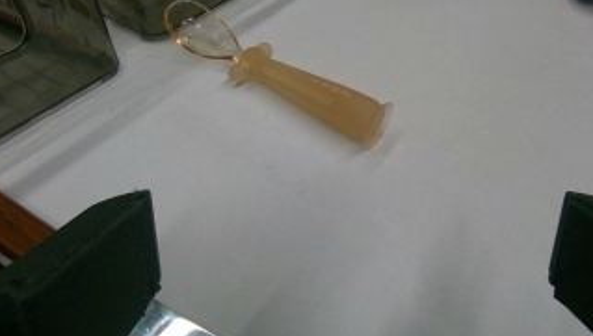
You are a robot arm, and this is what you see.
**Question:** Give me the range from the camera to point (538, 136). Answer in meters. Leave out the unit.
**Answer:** 0.183

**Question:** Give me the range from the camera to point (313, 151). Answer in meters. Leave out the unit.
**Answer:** 0.174

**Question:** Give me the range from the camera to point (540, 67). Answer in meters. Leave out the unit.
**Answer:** 0.219

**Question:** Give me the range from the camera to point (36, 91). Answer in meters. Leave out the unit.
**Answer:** 0.175

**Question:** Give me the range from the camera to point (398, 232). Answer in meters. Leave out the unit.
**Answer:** 0.148

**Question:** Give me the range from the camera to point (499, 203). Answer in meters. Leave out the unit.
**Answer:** 0.158

